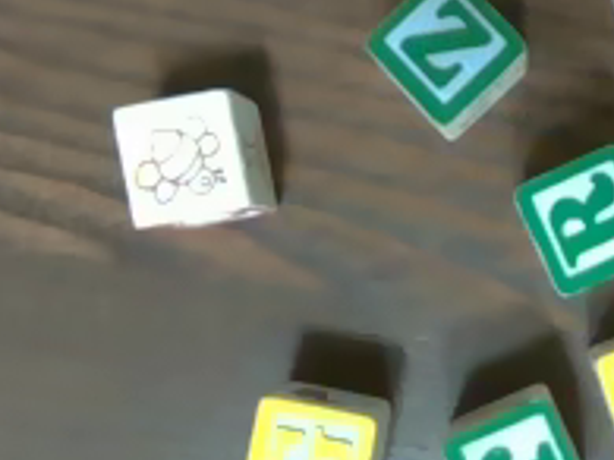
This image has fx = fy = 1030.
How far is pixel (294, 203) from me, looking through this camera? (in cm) 29.2cm.
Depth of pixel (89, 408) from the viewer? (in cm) 30.3cm.
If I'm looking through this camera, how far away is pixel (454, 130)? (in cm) 26.4cm.
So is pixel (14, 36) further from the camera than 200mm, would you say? Yes.
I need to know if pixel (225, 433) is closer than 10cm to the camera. No.
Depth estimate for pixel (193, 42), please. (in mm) 300mm.
